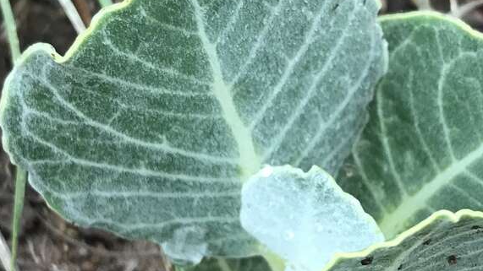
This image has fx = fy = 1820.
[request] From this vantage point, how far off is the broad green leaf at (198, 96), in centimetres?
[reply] 30.0 cm.
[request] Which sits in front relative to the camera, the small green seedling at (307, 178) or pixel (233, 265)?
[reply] Pretty sure it's the small green seedling at (307, 178).
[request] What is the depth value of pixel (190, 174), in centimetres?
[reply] Roughly 30.9 cm.
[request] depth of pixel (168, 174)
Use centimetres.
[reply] Depth: 30.8 cm.
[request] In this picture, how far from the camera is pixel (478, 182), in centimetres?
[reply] Its depth is about 31.1 cm.
